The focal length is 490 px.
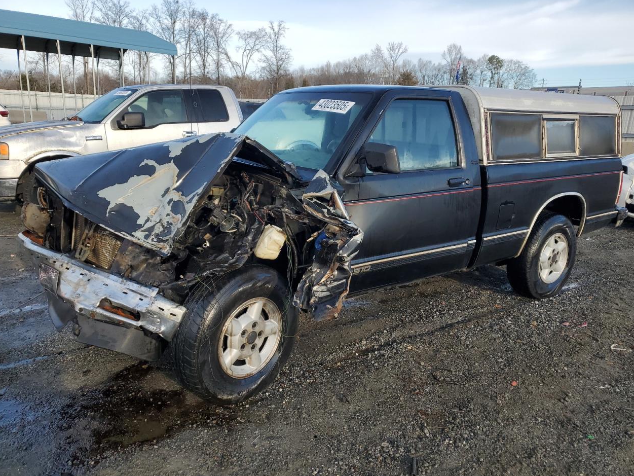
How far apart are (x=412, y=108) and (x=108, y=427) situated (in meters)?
3.19

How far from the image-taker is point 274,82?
35.5 m

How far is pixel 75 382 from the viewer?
3.30 meters

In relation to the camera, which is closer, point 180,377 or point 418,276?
point 180,377

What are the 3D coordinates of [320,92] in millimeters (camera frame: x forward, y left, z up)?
(4176, -31, 1248)

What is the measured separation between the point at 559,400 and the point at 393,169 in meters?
1.98

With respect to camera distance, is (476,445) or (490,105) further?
(490,105)

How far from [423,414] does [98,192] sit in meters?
2.41

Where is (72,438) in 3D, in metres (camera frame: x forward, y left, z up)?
(2.74, 1.38, -1.13)

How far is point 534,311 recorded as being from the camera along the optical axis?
491 centimetres

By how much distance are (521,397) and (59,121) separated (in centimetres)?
768

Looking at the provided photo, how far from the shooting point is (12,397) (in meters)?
3.10

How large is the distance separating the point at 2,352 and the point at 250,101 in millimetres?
12007

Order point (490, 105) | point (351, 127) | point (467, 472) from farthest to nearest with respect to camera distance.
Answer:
point (490, 105) → point (351, 127) → point (467, 472)

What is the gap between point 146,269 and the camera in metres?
2.84

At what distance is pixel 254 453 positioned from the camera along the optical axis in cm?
271

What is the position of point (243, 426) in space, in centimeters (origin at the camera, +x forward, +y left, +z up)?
(294, 45, -114)

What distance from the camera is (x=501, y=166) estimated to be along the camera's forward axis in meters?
4.43

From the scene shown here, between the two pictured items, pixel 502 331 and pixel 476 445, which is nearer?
pixel 476 445

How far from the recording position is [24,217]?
3.29 meters

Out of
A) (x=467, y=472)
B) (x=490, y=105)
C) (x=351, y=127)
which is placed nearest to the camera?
(x=467, y=472)

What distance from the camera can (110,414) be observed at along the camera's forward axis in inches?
117

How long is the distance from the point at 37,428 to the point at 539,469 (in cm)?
286
